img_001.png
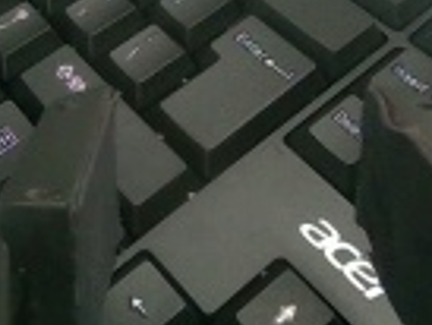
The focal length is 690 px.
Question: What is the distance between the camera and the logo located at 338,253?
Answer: 13.7 cm

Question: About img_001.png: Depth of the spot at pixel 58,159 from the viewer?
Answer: 8.1 cm

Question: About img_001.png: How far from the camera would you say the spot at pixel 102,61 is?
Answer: 16.0 cm

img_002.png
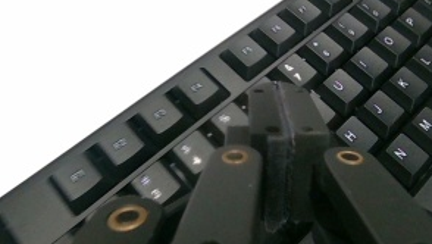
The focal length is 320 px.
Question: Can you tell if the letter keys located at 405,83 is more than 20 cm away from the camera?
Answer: No

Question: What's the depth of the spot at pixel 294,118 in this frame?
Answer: 7.9 cm

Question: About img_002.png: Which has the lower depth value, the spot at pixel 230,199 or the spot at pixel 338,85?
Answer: The spot at pixel 230,199

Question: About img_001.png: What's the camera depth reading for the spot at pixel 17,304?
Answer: 7.0 cm

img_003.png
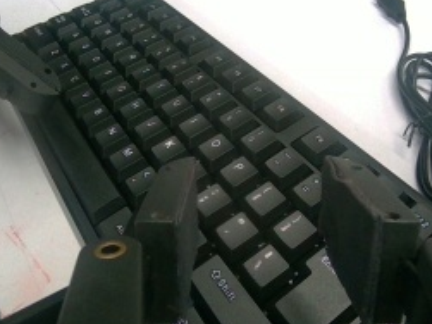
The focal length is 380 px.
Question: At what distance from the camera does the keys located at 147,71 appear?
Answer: 22.7 cm

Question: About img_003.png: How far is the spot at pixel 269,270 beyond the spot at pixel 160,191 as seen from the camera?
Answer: 5.7 cm

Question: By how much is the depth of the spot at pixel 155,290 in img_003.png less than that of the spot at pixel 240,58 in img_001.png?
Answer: 8.1 cm

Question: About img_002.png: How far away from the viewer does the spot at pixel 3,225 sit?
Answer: 11.7 cm

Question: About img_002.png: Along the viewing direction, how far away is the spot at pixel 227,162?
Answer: 7.2 cm

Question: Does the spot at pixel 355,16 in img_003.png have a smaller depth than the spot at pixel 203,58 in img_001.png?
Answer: No

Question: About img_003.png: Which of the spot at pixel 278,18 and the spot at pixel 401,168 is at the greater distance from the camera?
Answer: The spot at pixel 278,18

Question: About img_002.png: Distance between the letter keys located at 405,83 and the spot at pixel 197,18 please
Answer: 11.3 cm

